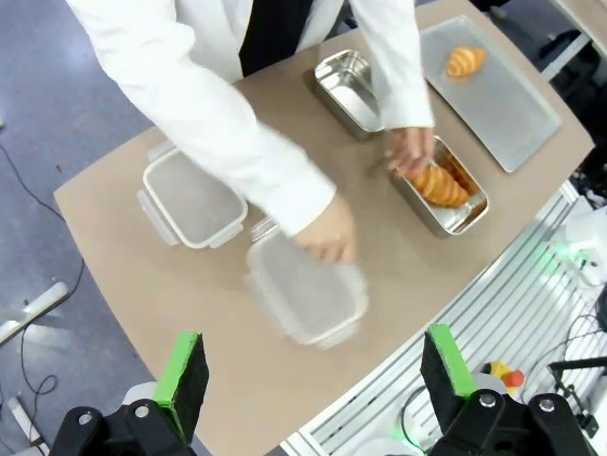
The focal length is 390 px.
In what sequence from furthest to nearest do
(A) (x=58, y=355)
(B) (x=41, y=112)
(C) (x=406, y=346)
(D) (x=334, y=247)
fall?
(B) (x=41, y=112)
(A) (x=58, y=355)
(C) (x=406, y=346)
(D) (x=334, y=247)

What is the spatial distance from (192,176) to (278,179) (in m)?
0.242

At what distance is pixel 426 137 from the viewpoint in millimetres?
634

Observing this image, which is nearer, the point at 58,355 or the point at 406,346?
the point at 406,346

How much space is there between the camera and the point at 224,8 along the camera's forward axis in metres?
0.567

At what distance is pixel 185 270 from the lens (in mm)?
635

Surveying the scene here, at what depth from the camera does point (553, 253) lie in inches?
35.76

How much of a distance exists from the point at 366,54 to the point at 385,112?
0.265m

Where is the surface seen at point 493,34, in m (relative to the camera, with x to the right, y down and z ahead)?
(0.544, -0.560, 0.944)

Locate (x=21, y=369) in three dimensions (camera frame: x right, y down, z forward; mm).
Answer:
(-1199, 594, 1281)

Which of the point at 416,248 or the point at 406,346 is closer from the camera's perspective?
the point at 416,248

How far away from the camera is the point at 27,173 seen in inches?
59.79

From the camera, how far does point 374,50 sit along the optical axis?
637 mm

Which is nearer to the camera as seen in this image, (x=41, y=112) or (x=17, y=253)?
(x=17, y=253)

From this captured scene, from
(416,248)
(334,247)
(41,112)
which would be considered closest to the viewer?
(334,247)

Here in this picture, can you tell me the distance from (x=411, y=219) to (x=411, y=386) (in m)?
0.351

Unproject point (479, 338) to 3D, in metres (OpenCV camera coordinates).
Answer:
(0.401, 0.252, 0.811)

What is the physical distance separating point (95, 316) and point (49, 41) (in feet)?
5.203

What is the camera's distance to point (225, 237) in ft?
2.155

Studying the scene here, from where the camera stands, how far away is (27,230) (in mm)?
1449

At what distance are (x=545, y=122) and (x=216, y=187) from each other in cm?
82.7

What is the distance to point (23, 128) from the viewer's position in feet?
5.170

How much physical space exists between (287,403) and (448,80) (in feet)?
2.543
